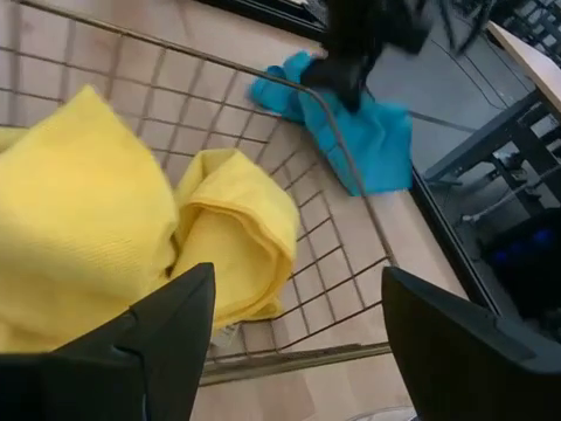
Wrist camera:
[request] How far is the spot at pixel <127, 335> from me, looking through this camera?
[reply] approximately 6.2 cm
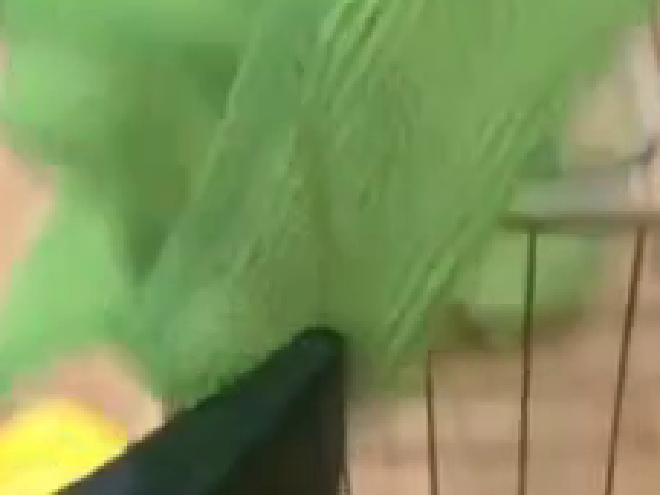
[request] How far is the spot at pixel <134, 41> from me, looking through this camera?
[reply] approximately 12.8 cm
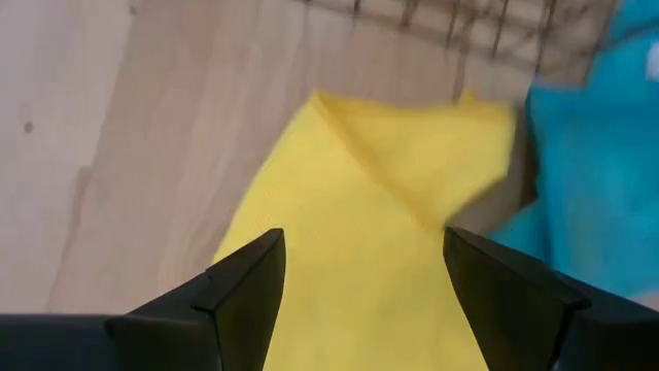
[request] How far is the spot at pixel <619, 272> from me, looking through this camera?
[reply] approximately 16.1 cm
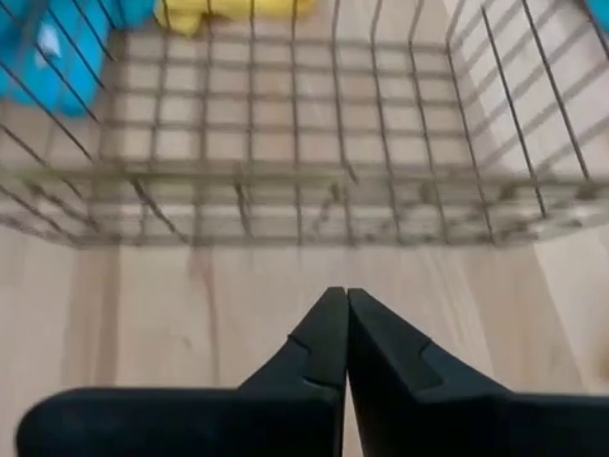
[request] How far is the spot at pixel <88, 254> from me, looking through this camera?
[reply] approximately 21.2 cm
